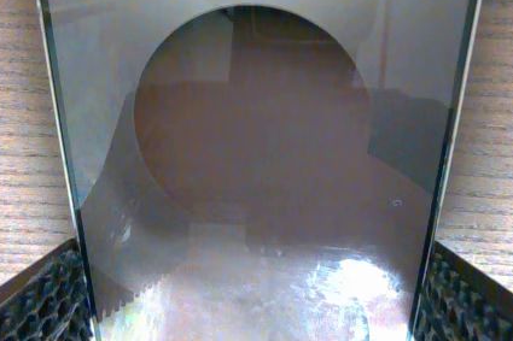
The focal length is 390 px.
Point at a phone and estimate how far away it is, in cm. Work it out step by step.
Pixel: (258, 28)
Opposite edges: (58, 123), (455, 123)
Size in pixels = 455 − 58 = 397 px
Real size ≈ 8.2 cm
Distance from the camera = focal length × real size / size in pixels = 390 × 8.2 / 397 = 8.1 cm
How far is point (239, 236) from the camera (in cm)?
8.8
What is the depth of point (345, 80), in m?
0.077
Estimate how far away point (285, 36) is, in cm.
7.4
